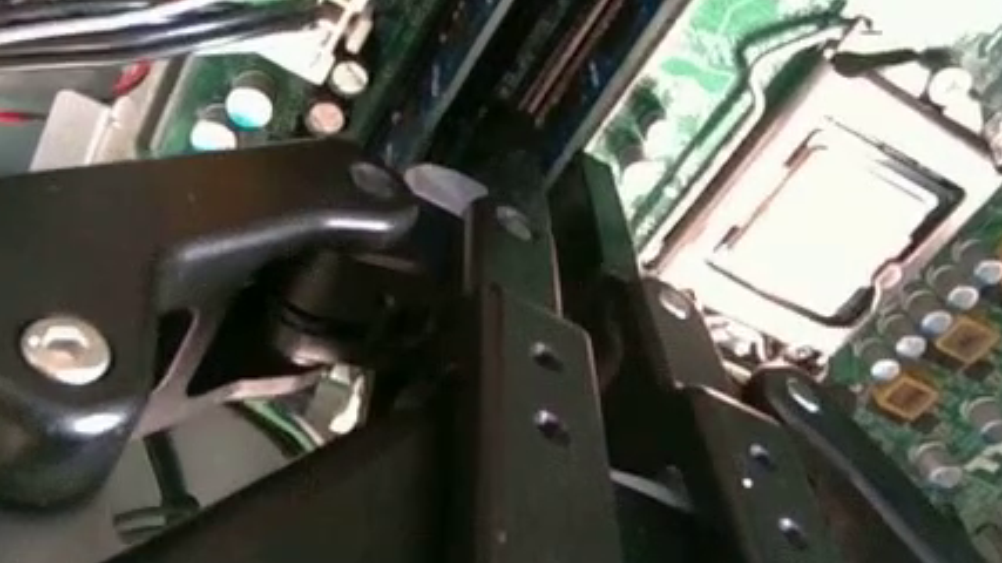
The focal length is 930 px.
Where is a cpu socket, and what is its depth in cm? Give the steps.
Position in the image: (852, 184)
Endpoints: (720, 316), (928, 108)
Size in pixels = √((928 - 720)² + (316 - 108)²) = 294 px
Actual size ≈ 5.5 cm
Distance from the camera = focal length · actual size / size in pixels = 930 · 5.5 / 294 = 17.4 cm
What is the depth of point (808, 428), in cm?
11.5
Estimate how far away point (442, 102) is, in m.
0.149
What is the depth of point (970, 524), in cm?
23.5
